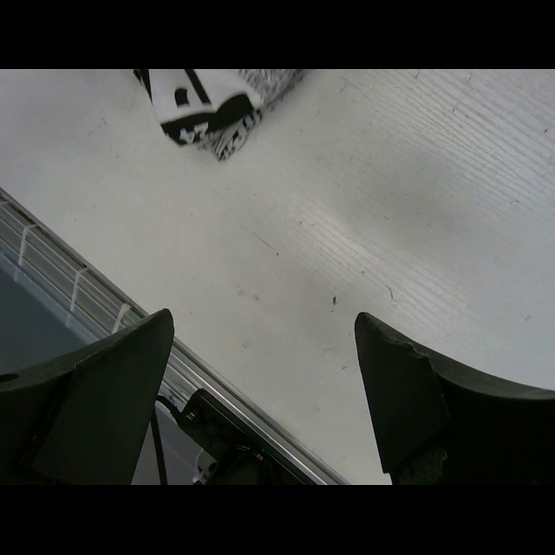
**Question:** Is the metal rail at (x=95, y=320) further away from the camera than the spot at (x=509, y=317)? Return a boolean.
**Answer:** True

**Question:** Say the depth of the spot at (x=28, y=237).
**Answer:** 423 mm

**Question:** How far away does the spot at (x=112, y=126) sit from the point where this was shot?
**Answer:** 315 mm

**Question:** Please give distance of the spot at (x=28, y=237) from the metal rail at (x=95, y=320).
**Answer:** 136 mm

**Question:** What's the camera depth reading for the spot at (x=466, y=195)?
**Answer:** 221 mm

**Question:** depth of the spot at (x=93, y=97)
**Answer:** 313 mm

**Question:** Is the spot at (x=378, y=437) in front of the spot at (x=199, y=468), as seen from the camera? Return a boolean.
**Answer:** True

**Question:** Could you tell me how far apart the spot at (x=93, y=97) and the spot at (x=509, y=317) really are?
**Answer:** 395 mm

